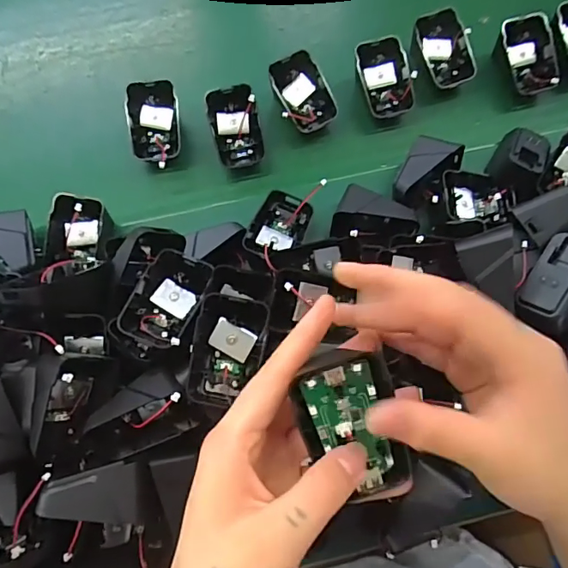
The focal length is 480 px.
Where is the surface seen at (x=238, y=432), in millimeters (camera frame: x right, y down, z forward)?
(-20, 66, 213)

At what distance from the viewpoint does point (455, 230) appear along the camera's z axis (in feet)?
1.273

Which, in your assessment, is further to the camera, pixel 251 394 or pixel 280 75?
pixel 280 75

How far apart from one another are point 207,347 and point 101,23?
392 millimetres

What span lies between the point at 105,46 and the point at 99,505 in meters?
0.429

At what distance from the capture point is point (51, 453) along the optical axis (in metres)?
0.311

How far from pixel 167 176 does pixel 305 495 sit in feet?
1.099

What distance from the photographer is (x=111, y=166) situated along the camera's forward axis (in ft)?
1.491

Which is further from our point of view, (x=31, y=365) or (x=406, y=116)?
(x=406, y=116)

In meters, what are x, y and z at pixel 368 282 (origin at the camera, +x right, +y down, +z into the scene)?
(0.040, -0.001, 0.229)

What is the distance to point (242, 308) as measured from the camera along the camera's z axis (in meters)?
0.302

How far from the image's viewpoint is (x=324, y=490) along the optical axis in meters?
0.201

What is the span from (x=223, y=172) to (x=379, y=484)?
1.043ft

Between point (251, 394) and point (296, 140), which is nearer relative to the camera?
point (251, 394)

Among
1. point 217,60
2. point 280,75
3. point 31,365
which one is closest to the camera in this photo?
point 31,365

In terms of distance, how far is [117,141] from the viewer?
1.500 feet

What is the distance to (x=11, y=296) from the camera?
0.312m

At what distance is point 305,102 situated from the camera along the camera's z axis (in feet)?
1.460

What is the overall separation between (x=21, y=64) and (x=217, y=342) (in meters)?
0.378

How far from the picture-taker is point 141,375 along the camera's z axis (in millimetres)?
321

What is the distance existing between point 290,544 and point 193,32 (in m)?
0.480

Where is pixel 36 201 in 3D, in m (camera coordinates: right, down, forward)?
(-0.229, -0.077, 0.444)

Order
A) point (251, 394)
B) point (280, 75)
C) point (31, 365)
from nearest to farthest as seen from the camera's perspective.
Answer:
point (251, 394)
point (31, 365)
point (280, 75)
